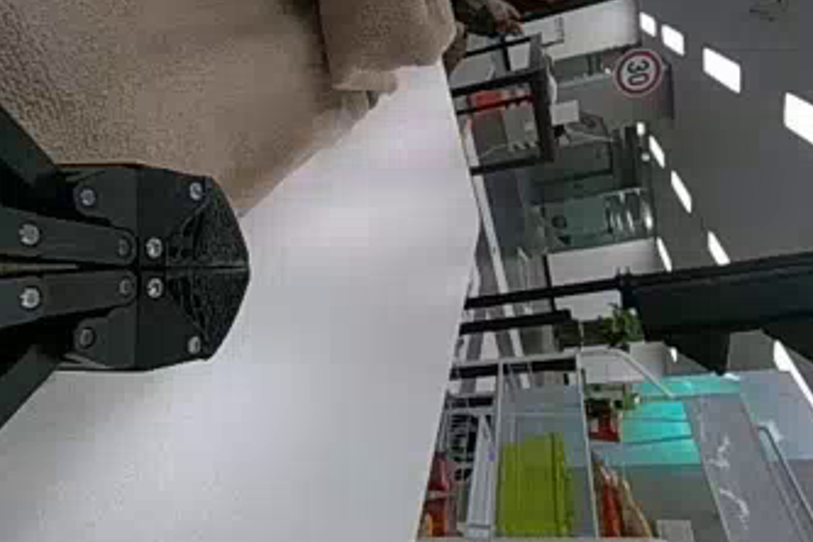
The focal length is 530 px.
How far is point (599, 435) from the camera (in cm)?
180.8
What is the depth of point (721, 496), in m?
1.581
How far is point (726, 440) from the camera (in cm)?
173.2
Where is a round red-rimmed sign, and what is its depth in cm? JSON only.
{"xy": [638, 74], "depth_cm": 539.3}
